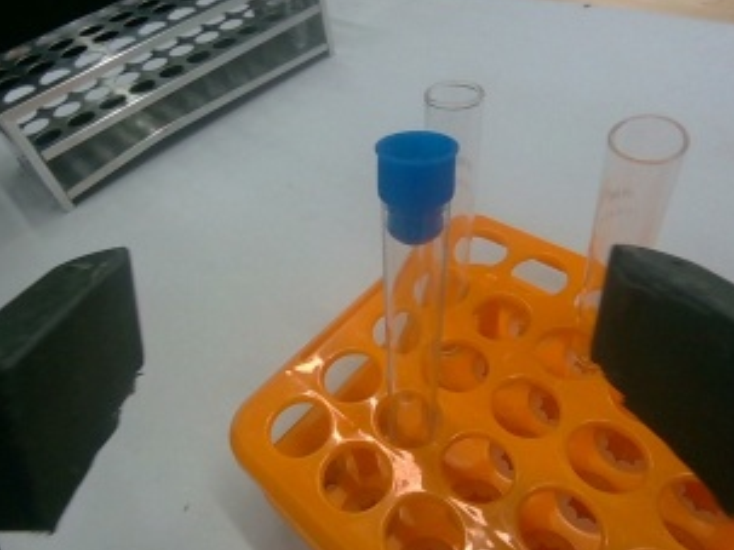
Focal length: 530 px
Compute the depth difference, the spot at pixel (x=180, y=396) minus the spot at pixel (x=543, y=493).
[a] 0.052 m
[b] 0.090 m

b

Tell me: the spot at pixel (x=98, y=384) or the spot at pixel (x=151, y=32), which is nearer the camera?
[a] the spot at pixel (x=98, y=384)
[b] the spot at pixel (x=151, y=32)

a

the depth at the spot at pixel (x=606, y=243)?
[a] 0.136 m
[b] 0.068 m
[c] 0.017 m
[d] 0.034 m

a

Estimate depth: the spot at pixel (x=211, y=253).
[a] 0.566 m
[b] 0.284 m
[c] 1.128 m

b

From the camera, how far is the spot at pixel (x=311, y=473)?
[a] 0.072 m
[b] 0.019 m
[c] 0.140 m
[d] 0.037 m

c

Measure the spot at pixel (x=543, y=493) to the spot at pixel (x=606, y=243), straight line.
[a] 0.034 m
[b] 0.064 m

b

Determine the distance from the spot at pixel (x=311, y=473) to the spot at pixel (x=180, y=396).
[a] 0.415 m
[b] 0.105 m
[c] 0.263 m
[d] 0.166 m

b

